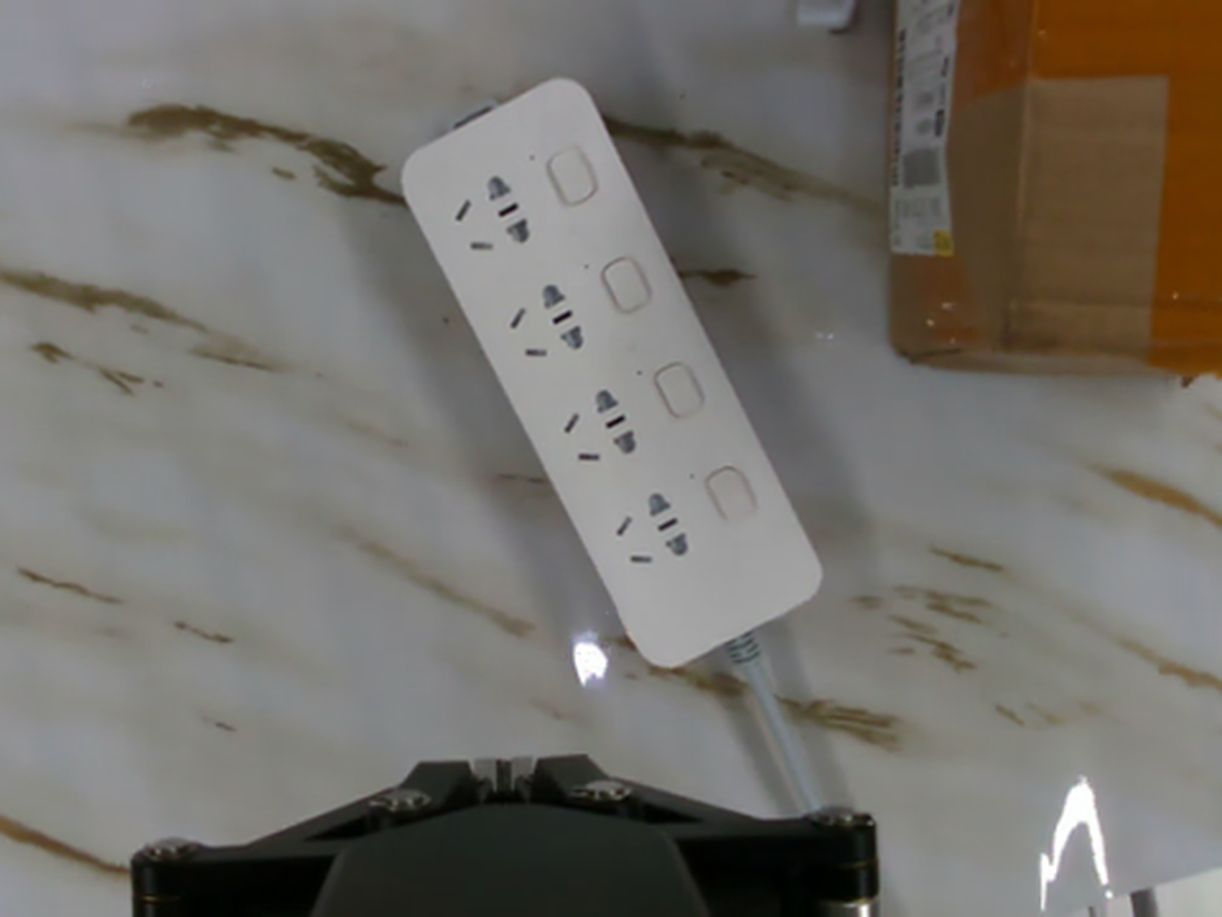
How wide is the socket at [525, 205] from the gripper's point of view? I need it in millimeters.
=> 72 mm
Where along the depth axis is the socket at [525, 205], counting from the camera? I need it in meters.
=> 0.404 m
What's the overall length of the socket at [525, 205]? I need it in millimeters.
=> 208 mm
